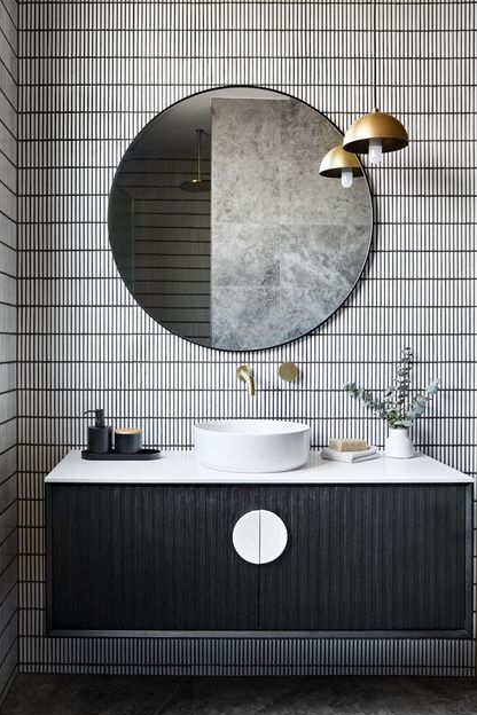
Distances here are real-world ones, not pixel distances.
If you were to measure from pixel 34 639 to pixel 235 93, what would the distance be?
2.06 metres

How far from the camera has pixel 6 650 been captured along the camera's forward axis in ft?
8.14

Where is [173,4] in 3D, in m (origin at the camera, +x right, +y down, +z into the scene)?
(-0.23, -1.25, 2.63)

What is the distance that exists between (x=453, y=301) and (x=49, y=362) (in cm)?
145

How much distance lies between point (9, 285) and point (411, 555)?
156 centimetres

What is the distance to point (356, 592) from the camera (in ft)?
7.25

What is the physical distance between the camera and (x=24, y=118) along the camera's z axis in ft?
8.60

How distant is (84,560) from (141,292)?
939 millimetres

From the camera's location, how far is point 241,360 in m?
2.68

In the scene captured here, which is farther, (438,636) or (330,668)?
(330,668)

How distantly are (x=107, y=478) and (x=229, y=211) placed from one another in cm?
104

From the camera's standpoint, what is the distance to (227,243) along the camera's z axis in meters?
2.64

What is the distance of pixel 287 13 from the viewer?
264 cm

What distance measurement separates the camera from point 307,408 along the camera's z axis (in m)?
2.69

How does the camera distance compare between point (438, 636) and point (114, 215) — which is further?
point (114, 215)

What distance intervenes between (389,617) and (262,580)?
15.4 inches

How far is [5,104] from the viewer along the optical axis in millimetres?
2443

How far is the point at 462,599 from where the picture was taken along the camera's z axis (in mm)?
2220

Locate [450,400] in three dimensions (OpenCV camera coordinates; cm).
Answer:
(76, 15, 270)

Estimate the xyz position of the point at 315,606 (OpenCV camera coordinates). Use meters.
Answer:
(0.23, 0.73, 2.21)
